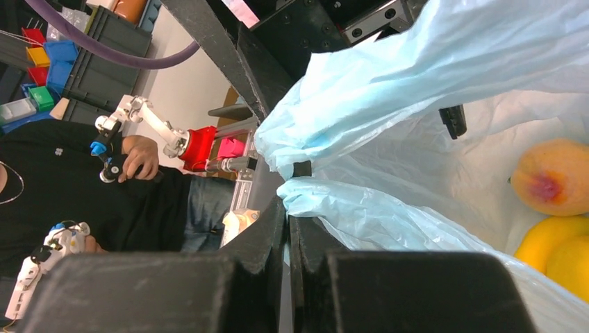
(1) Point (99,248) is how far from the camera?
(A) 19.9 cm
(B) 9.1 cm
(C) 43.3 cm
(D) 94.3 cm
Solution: D
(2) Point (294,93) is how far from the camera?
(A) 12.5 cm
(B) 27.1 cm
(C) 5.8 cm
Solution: A
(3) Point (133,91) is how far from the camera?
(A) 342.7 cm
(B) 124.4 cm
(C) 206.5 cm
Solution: C
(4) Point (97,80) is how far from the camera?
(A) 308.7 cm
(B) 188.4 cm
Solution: B
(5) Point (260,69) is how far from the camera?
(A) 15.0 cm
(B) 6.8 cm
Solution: A
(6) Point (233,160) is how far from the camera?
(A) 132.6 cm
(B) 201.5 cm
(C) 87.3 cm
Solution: C
